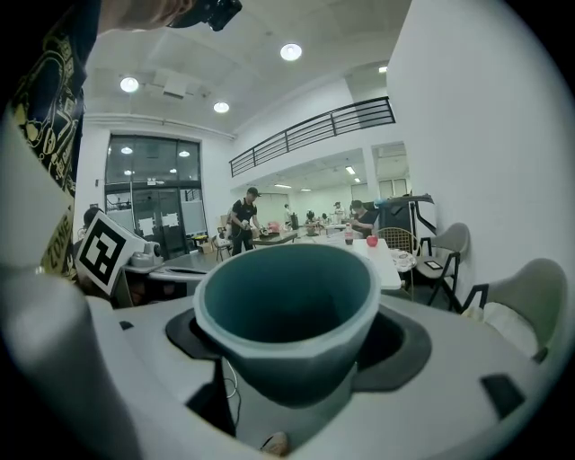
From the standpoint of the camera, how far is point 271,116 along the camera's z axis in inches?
159.07

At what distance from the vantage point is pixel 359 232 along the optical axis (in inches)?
81.27

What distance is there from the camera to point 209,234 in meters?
4.99

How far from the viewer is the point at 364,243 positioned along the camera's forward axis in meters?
0.94

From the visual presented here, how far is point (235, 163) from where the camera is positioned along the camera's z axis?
539.8 centimetres

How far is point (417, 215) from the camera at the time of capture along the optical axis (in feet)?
3.91

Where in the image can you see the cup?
[287, 305]

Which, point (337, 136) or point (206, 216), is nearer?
point (337, 136)

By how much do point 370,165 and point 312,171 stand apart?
2376mm

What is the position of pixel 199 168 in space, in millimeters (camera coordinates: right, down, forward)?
(-3710, -2410, 4716)

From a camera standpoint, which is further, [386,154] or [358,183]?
[358,183]

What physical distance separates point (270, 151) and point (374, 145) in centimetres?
321.3

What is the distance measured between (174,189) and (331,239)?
562.8cm

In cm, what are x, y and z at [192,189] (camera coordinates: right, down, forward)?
(-385.7, -150.5, 458.9)

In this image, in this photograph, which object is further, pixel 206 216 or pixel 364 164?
pixel 206 216

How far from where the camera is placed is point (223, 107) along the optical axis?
3392 millimetres

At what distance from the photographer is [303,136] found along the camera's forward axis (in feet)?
11.66

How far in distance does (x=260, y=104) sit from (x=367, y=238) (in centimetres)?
561.2
